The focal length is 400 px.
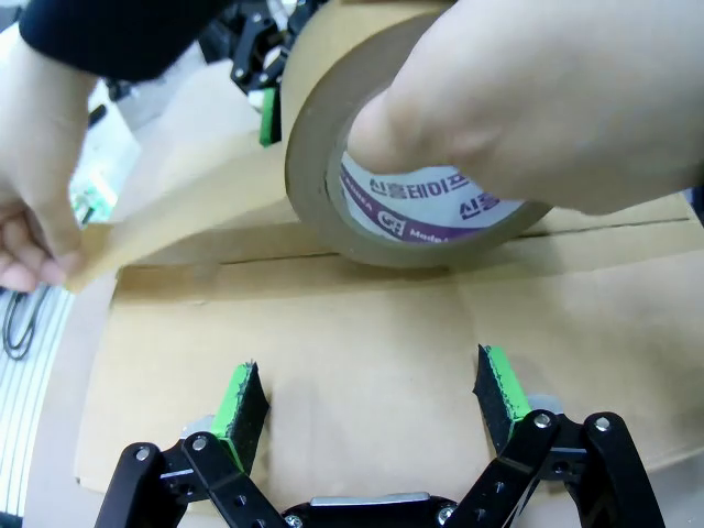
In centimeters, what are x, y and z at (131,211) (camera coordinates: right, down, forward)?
(-24.8, -7.0, 40.3)

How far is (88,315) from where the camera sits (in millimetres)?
332

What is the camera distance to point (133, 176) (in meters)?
0.443

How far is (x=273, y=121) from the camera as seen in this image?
237 mm

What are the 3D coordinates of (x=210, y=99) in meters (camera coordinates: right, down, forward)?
(-0.210, -0.260, 0.535)

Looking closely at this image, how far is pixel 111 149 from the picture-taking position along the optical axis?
1.784 ft

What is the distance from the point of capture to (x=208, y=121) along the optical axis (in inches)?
19.60

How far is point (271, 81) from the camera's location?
24.0 cm

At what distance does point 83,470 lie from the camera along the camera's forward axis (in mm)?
227

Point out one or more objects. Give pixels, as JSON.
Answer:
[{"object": "tape roll", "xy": [424, 193]}]

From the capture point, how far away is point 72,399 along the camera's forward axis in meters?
0.282
